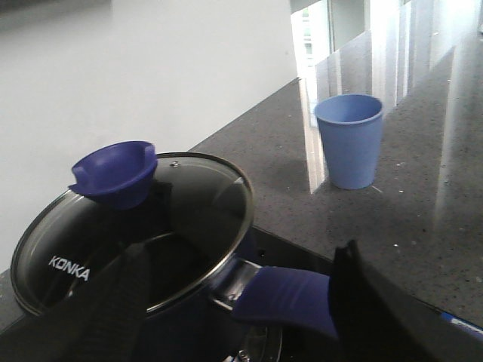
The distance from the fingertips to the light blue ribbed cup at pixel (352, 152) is 36 centimetres.
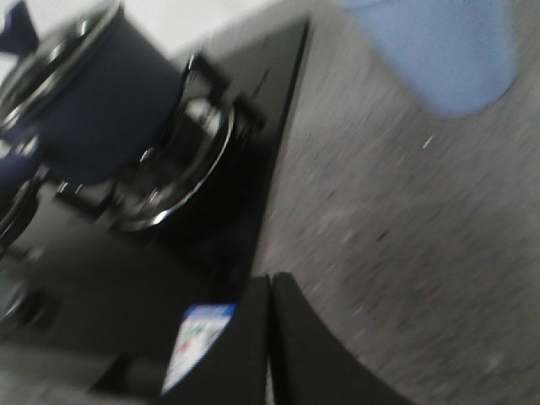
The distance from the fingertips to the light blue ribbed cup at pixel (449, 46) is 17 centimetres.
